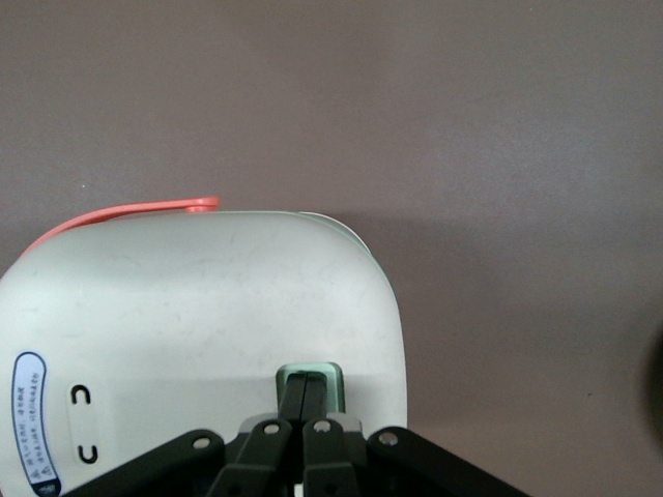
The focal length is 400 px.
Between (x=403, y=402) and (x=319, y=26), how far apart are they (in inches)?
11.30

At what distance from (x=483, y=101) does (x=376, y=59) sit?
0.300 ft

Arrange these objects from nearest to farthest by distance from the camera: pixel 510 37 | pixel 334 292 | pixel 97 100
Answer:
pixel 334 292
pixel 510 37
pixel 97 100

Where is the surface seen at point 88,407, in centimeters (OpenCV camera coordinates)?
(-10.0, 6.4, 16.0)

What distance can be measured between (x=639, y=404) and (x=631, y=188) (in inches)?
7.13

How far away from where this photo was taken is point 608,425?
1.104ft

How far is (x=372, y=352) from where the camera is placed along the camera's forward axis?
0.523 feet

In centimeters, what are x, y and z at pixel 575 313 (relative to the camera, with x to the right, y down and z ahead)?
(19.9, 5.3, 32.9)

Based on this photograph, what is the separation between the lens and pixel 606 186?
31.8 cm

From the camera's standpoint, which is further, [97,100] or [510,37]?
[97,100]

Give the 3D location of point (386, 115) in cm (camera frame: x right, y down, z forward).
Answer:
(4.1, -10.8, 32.1)

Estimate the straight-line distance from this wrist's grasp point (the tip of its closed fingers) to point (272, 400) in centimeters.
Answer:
1.6

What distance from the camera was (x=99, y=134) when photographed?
333mm

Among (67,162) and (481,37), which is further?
(67,162)

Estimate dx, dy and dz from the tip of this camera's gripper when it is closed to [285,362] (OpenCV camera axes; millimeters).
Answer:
(-10, -9, 0)

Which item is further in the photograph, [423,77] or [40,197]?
[40,197]

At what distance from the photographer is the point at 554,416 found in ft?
1.110

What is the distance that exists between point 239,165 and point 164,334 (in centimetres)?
20.5

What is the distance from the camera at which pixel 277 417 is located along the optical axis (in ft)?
0.386

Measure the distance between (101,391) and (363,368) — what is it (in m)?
0.105

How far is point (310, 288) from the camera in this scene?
155 millimetres

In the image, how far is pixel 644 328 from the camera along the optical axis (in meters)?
0.327

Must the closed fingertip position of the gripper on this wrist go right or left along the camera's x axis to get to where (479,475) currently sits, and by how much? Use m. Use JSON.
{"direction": "right", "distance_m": 0.041}

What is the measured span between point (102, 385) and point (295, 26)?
0.288 m

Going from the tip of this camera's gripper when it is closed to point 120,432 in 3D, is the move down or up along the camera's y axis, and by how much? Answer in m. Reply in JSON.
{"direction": "down", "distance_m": 0.021}

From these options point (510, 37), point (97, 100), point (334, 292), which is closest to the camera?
point (334, 292)

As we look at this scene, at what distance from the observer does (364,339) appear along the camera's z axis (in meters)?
0.158
